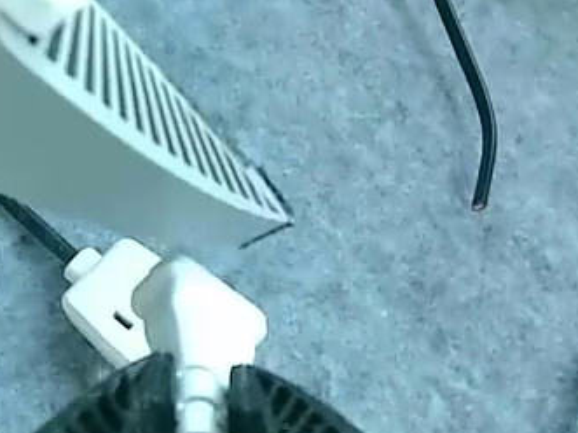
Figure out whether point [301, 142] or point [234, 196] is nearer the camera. point [234, 196]
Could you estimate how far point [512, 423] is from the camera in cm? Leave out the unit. 23.5
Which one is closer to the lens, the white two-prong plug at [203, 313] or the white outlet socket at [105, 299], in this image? white two-prong plug
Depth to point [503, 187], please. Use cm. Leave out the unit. 26.2
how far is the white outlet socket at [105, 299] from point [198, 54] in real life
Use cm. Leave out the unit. 9.4
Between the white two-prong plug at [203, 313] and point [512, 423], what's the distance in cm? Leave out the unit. 13.4
